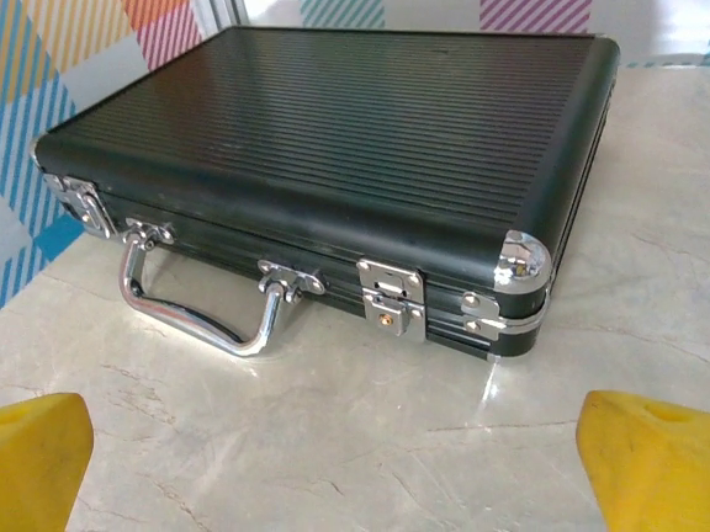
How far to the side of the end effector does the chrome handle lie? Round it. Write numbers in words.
two centimetres left

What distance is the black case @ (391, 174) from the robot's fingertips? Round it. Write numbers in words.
thirteen centimetres

